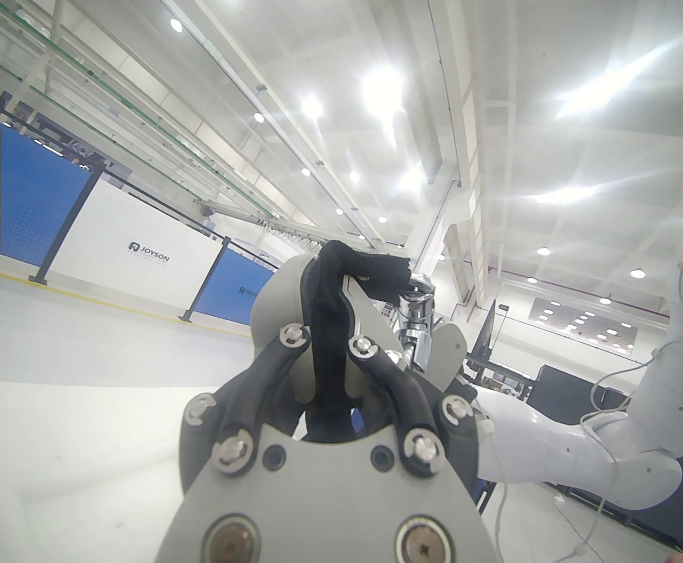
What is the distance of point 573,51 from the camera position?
79.60 inches

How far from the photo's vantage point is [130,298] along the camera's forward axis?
2.824 meters

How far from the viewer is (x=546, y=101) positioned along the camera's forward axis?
2.513 m

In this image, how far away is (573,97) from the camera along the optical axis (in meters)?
2.342

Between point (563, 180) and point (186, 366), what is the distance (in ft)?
16.015

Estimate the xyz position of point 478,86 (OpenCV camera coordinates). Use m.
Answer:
(1.608, -2.147, 2.657)

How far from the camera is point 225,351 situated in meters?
2.855

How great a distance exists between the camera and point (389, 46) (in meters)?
2.649

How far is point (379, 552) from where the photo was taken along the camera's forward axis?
4.5 centimetres

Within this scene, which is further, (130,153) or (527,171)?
(130,153)

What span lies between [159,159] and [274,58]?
3406mm

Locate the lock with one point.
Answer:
(416,313)

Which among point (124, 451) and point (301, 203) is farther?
point (301, 203)

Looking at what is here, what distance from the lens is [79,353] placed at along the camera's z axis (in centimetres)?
155.9

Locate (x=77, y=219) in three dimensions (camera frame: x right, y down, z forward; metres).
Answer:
(-2.303, -0.562, 2.164)

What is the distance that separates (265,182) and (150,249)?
4.220 meters

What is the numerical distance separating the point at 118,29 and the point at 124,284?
13.358 feet

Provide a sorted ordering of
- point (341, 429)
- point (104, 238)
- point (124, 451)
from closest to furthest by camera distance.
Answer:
point (341, 429) < point (124, 451) < point (104, 238)
